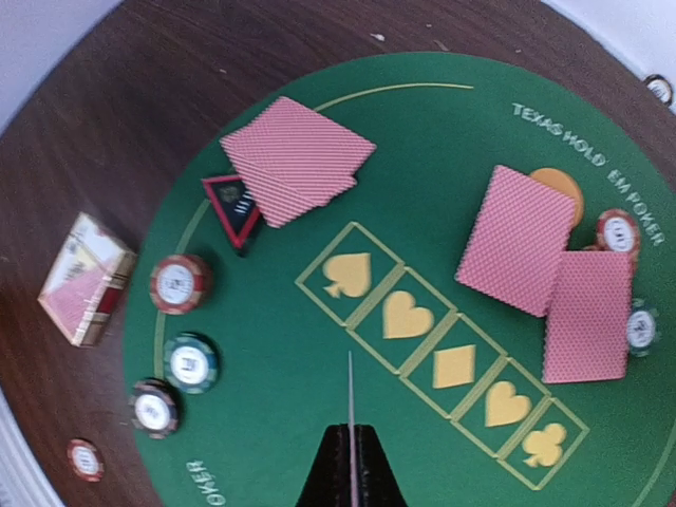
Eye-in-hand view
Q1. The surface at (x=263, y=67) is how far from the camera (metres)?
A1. around 0.278 m

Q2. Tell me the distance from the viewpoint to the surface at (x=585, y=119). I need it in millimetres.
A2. around 236 mm

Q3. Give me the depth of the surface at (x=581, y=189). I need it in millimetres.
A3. around 224 mm

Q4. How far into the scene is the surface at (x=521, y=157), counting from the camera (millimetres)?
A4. around 234 mm

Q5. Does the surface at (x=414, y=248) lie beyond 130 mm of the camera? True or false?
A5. true

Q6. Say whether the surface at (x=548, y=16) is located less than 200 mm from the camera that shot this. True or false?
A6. false

